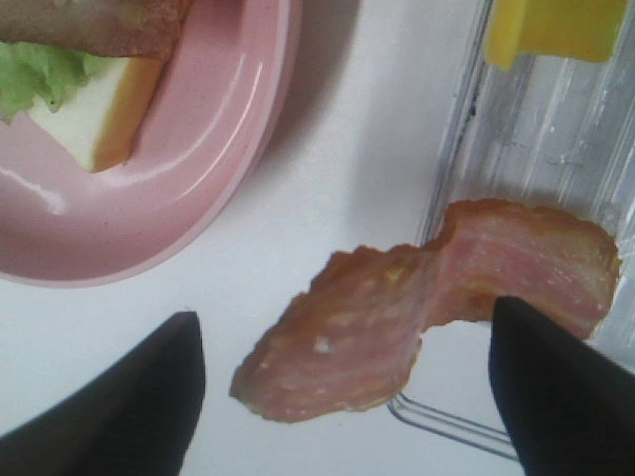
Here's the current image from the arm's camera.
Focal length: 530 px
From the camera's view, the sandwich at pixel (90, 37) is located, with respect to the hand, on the left.
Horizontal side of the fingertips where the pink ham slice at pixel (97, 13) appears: left
